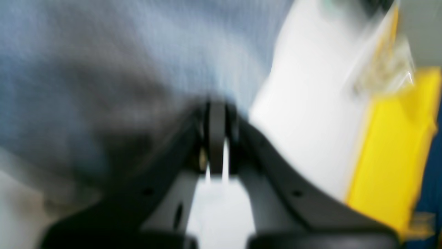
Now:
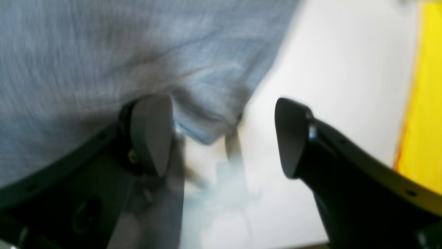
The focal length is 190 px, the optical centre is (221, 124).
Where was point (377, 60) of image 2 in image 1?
[322, 130]
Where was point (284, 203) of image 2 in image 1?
[238, 235]
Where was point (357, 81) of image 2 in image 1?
[307, 143]
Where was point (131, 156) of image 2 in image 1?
on the gripper
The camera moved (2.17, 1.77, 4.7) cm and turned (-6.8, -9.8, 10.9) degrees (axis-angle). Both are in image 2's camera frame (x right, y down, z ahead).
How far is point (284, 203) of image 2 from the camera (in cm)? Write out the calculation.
Match in image 1: (238, 235)
Lens distortion: small
Corrected for the turn = (238, 235) rotated by (6.8, 9.8, -10.9) degrees = (288, 202)
Parallax in x = 288 - 284 = 4 px, too small to triangulate
Estimated depth: about 23.9 cm
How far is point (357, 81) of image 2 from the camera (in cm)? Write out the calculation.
Match in image 1: (307, 143)
Lens distortion: small
Corrected for the turn = (307, 143) rotated by (6.8, 9.8, -10.9) degrees = (350, 100)
Parallax in y = 100 - 81 = 19 px
Pixels from centre = 100 - 124 = -24 px
Depth = (focal length * move down - pixels from centre * move ahead) / parallax = (190 * 1.77 - (-24) * 4.7) / 19 = (336.3 - (-112.8)) / 19 = 449.1 / 19 = 23.6 cm
